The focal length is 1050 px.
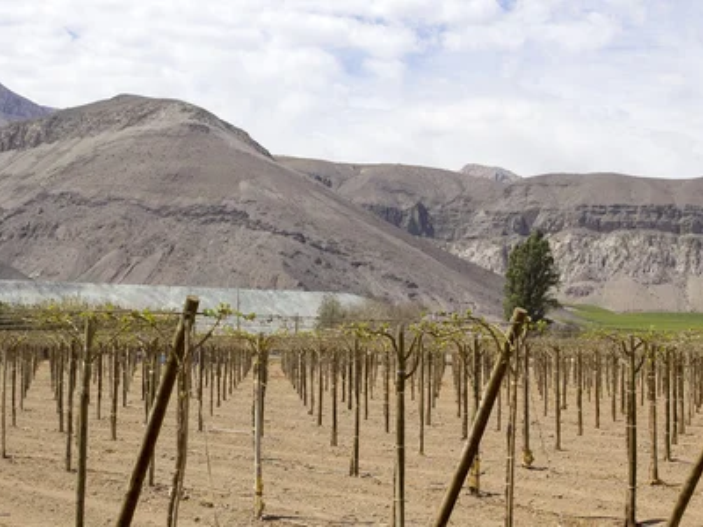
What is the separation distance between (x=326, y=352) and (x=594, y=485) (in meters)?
24.6

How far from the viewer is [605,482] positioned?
17.6 meters

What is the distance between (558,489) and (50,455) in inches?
367

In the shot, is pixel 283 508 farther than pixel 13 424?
No

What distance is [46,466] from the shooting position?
1805 centimetres

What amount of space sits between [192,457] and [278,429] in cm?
597

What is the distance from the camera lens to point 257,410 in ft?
51.4

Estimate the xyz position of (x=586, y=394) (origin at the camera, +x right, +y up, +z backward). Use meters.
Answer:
(9.16, -5.12, -41.49)

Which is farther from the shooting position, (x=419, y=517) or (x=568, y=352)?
(x=568, y=352)

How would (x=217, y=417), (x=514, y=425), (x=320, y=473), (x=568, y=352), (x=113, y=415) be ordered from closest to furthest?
1. (x=514, y=425)
2. (x=320, y=473)
3. (x=113, y=415)
4. (x=217, y=417)
5. (x=568, y=352)

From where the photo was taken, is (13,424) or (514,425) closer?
(514,425)

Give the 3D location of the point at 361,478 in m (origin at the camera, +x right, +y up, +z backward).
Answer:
(0.16, -3.59, -17.56)

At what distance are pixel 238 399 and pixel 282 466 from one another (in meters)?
17.1

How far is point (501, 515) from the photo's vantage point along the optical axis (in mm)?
14531

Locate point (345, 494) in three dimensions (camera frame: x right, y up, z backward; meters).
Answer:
(-0.09, -3.53, -16.07)

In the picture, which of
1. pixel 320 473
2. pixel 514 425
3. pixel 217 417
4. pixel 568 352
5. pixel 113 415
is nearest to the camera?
pixel 514 425

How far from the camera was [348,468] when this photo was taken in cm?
1882

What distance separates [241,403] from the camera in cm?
3395

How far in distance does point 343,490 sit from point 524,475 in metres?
3.54

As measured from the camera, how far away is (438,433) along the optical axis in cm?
2520

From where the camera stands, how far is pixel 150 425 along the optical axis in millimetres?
7313

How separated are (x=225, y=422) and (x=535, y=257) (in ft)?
141

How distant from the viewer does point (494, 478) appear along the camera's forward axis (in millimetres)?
17976
